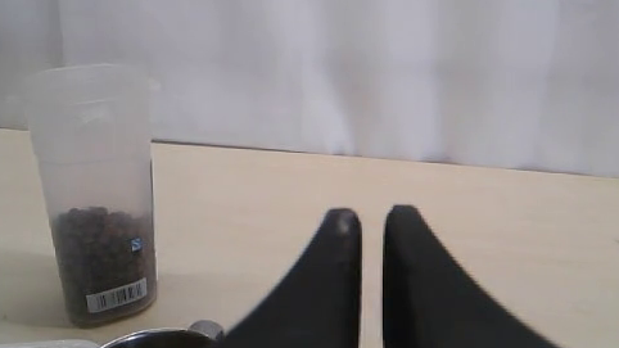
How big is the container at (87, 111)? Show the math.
Physical size ≈ 17.7 cm
Edge pixels: (84, 65), (105, 323)
Size in the image = √((105 − 84)² + (323 − 65)²) = 259 px
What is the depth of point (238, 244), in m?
0.536
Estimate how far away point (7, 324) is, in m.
0.438
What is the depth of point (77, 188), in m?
0.391
